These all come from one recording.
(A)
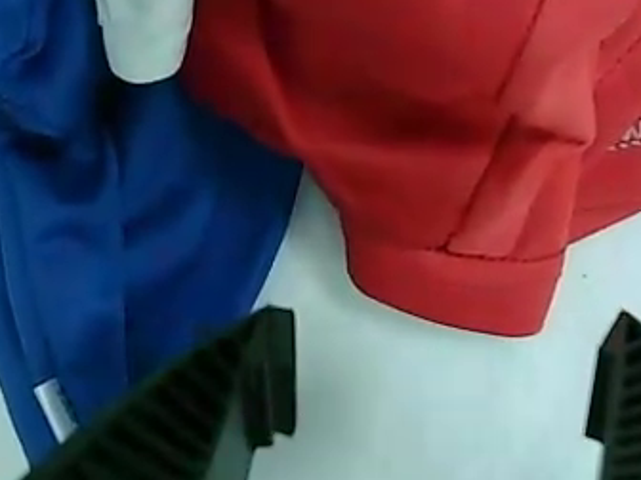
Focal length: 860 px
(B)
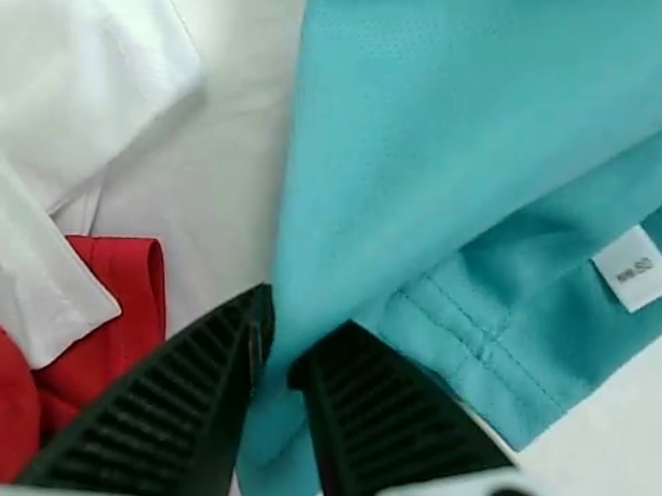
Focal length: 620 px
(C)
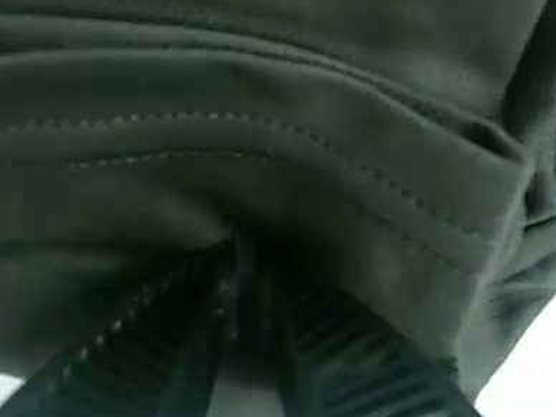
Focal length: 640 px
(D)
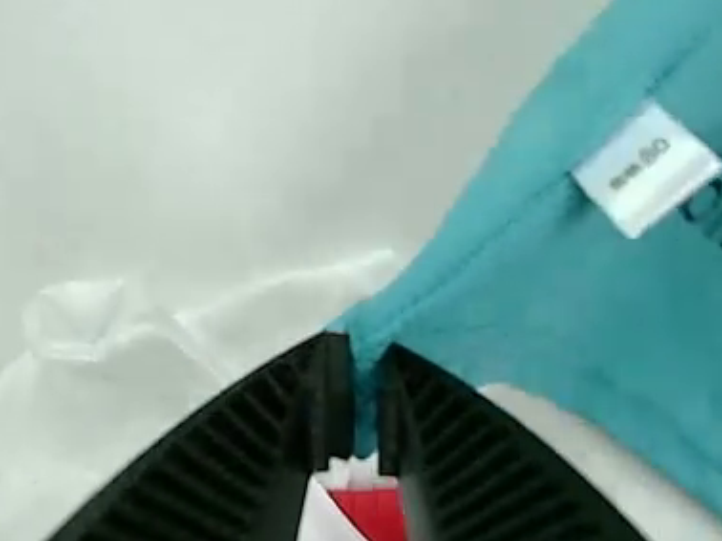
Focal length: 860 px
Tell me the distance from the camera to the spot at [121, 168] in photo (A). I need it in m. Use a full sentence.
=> The distance between the lens and the spot at [121, 168] in photo (A) is 0.215 metres.
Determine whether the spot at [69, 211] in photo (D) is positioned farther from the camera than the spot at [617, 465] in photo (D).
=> Yes.
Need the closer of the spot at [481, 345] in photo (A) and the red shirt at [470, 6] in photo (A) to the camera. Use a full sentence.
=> Comparing how far the spot at [481, 345] in photo (A) and the red shirt at [470, 6] in photo (A) are from the camera, the nearer is the red shirt at [470, 6] in photo (A).
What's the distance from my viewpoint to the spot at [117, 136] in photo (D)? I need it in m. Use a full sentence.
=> In camera coordinates, the spot at [117, 136] in photo (D) has a depth of 0.302 metres.
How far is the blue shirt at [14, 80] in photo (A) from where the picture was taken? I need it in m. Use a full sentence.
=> Judging by eye, the blue shirt at [14, 80] in photo (A) is 0.196 metres from the camera.
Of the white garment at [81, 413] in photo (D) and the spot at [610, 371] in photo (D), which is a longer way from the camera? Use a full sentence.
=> Of the white garment at [81, 413] in photo (D) and the spot at [610, 371] in photo (D), the one with the larger depth is the white garment at [81, 413] in photo (D).
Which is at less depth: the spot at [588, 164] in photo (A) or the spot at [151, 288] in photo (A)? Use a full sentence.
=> In the comparison between the spot at [588, 164] in photo (A) and the spot at [151, 288] in photo (A), the closer to the camera is the spot at [588, 164] in photo (A).
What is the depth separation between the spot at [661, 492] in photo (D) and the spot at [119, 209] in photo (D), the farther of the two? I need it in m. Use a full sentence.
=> Along the depth axis, the spot at [119, 209] in photo (D) lies beyond the spot at [661, 492] in photo (D) by 0.065 metres.
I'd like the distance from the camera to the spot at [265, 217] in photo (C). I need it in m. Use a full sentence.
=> The range from the camera to the spot at [265, 217] in photo (C) is 0.123 metres.
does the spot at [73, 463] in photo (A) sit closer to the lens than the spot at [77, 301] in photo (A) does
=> Yes.
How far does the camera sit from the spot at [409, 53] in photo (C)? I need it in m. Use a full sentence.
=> Relative to the camera, the spot at [409, 53] in photo (C) sits at a depth of 0.116 metres.
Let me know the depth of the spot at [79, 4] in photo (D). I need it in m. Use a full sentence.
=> Judging by eye, the spot at [79, 4] in photo (D) is 0.305 metres from the camera.
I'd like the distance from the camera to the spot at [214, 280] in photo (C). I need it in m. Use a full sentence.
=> The distance between the lens and the spot at [214, 280] in photo (C) is 0.118 metres.
